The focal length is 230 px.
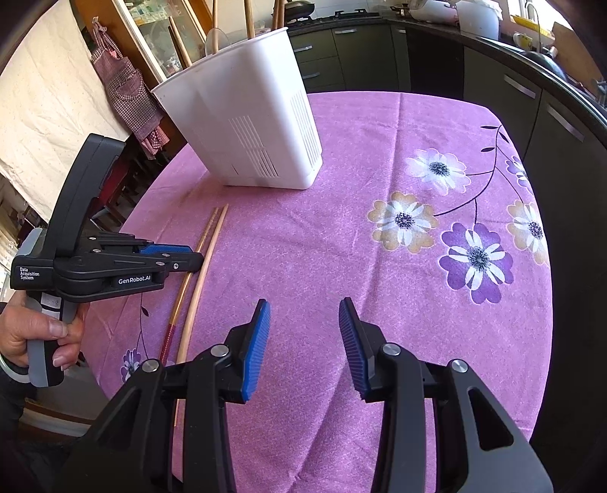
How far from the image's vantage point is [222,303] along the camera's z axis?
19.3cm

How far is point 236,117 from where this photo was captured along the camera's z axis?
170mm

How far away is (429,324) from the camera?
0.138 meters

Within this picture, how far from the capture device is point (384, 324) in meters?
0.148

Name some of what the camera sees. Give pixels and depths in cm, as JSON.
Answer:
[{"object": "round table", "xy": [379, 182], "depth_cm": 21.4}]

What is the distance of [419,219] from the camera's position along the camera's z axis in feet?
0.595

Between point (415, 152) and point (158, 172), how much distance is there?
2.505m

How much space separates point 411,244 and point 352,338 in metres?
0.115

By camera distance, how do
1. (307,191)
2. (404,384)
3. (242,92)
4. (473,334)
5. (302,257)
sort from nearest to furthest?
(404,384)
(473,334)
(242,92)
(302,257)
(307,191)

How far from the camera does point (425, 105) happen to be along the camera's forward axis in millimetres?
274

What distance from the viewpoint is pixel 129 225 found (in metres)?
0.325

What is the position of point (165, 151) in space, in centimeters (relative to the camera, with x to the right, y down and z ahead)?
(-89.6, -64.8, 125.3)

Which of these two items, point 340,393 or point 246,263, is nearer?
point 340,393

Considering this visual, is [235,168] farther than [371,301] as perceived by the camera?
Yes

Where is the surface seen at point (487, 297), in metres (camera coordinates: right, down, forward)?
(0.139, 0.035, 0.131)

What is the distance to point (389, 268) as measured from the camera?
6.60 inches

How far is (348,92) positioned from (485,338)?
424 mm

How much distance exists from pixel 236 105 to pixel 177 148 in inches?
54.90
